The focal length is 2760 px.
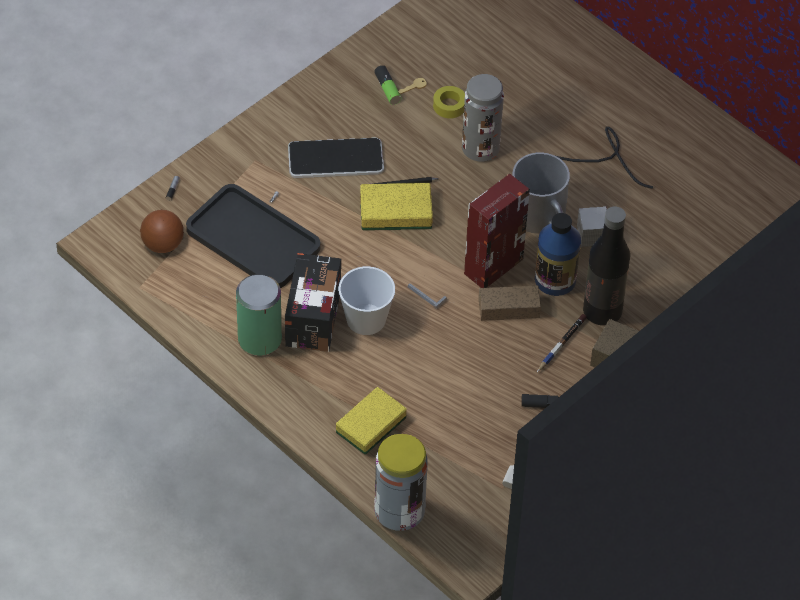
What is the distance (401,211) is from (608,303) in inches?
14.41

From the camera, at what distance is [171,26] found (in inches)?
224.75

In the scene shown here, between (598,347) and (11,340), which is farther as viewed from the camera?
(11,340)

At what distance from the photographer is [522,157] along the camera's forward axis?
426.5 centimetres

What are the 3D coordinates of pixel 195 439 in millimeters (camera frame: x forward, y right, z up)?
(5087, -377, -257)

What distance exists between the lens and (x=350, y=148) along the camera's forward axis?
437.7 cm

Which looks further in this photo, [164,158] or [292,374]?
[164,158]

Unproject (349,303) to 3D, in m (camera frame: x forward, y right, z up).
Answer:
(4.175, -0.076, -0.005)

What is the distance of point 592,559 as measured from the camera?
12.746 ft

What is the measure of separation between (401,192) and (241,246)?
0.866 feet

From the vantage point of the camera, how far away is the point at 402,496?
3878 millimetres

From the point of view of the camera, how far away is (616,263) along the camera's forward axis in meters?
4.071

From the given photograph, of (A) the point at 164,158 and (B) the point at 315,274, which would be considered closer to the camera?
(B) the point at 315,274

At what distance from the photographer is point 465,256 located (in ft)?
13.789

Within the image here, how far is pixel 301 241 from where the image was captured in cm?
426.7

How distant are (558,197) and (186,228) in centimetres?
57.7

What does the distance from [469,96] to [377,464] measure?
69.3 cm
